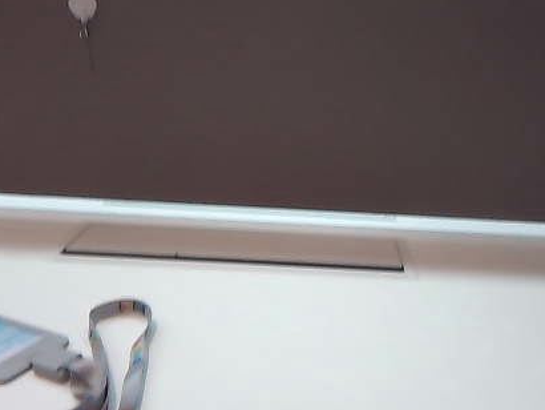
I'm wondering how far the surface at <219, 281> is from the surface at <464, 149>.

337mm

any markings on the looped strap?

Yes, the grey strap has small coloured patches on it, though they're too blurry to read.

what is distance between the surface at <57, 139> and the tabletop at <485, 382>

560mm

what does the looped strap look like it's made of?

Woven fabric, probably

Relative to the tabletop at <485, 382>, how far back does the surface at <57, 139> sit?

299mm

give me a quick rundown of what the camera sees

A pale, white-looking surface fills the lower part of the view, with a grey lanyard-style strap and a badge-like item at the lower left. A dark brown area takes up the top, bordered by a light strip, and a thin dark-edged panel shape sits just below that strip. The image is fairly blurry.

